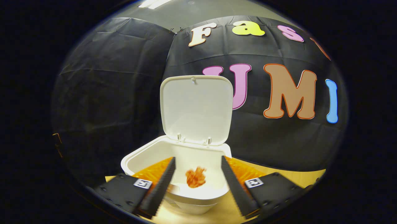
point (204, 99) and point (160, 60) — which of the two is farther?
point (160, 60)

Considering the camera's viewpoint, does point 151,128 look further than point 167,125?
Yes

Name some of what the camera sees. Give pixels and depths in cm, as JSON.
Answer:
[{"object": "open garbage bin", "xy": [186, 149], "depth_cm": 28.7}]

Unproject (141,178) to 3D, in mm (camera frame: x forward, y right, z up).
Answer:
(82, -57, -68)

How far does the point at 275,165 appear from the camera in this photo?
416 millimetres

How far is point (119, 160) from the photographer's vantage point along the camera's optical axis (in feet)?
2.502

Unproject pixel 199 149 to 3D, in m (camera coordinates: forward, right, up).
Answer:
(0.272, 0.015, -0.086)

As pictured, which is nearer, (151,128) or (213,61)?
(213,61)

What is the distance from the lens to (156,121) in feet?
2.988

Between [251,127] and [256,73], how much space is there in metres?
0.352

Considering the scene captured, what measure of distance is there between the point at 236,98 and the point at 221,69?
0.228 meters

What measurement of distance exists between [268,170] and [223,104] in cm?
51.9

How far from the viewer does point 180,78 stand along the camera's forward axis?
0.778 feet

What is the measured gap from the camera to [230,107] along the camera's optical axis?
233 millimetres

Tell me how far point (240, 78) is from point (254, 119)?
27.1 cm

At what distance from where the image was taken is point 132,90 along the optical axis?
70.8cm

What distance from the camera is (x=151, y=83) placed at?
784 mm

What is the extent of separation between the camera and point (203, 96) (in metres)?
0.241
